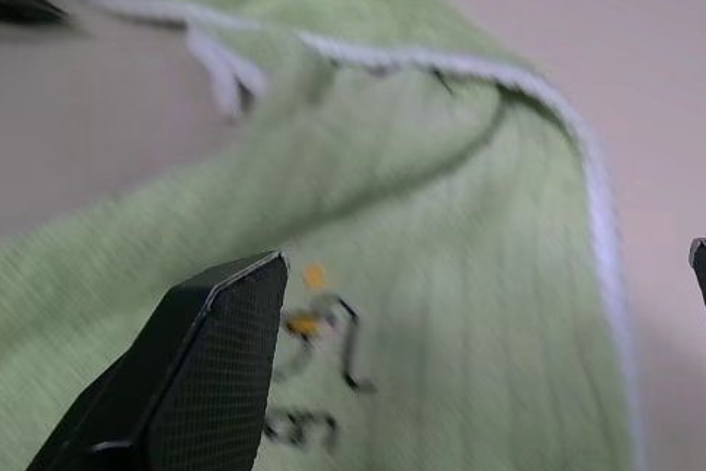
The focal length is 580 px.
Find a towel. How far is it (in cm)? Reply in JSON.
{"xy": [417, 169], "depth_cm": 21.5}
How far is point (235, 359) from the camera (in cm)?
7.7
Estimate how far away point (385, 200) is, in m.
0.201
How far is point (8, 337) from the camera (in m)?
0.147
